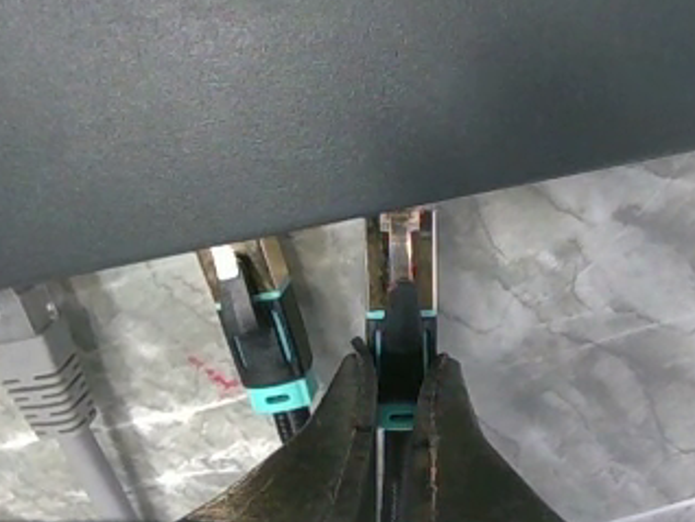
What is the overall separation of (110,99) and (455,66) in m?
0.05

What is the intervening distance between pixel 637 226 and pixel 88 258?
0.09m

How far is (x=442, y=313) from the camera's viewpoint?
6.26 inches

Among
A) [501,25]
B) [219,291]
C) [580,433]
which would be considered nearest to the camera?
[501,25]

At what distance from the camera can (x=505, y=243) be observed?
0.499ft

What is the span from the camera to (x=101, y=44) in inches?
4.86

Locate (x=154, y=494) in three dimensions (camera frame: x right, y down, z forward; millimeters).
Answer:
(-40, 49, 185)

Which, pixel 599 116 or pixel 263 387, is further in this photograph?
pixel 263 387

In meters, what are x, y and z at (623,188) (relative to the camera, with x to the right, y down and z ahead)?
(0.048, -0.013, 0.145)

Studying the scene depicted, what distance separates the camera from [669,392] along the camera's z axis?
0.16 metres

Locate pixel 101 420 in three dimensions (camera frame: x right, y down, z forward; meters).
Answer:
(-0.050, 0.032, 0.180)

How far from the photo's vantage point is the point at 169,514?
0.19 meters

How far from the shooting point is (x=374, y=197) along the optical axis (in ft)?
0.41

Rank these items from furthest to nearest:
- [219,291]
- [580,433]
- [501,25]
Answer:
[580,433]
[219,291]
[501,25]

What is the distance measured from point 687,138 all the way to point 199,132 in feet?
0.23

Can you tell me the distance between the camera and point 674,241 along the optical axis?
0.482 feet

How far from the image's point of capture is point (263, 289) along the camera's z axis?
5.69 inches

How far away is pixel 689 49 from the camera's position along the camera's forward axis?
4.36 inches

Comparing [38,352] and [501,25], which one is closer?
[501,25]

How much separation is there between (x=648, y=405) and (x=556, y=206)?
0.145ft

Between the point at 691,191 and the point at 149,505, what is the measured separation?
12.7cm

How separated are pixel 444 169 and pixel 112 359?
8.5cm

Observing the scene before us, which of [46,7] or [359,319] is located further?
[359,319]
